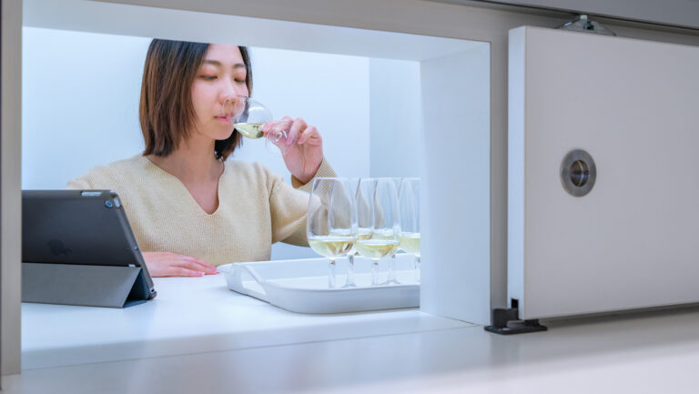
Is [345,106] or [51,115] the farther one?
[345,106]

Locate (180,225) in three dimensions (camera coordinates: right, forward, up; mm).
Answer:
(-784, 3080, -131)

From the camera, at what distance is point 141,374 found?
0.81 metres

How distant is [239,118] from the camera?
2.06 meters

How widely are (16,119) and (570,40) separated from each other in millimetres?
844

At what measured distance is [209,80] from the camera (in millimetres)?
3281

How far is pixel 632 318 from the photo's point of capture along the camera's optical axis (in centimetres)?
123

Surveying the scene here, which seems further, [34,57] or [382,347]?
[34,57]

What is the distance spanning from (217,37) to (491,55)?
0.44 meters

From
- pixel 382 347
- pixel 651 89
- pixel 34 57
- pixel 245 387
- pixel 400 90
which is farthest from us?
pixel 400 90

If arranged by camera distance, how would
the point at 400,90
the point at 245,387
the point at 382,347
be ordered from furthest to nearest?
1. the point at 400,90
2. the point at 382,347
3. the point at 245,387

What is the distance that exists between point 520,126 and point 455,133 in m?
0.13

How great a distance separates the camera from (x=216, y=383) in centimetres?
77

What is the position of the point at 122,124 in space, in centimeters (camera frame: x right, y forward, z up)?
(-108, 316, 35)

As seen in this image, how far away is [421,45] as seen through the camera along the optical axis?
1.11 metres

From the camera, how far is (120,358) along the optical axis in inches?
35.1

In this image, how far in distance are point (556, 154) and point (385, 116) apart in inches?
102

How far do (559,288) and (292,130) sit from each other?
1633 millimetres

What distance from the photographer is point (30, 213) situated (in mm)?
1272

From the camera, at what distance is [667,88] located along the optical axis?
1.22 m

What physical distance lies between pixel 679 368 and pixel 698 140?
58cm

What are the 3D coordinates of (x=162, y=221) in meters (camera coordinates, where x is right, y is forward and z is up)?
(-0.86, 3.05, -0.11)

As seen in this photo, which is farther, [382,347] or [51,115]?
[51,115]
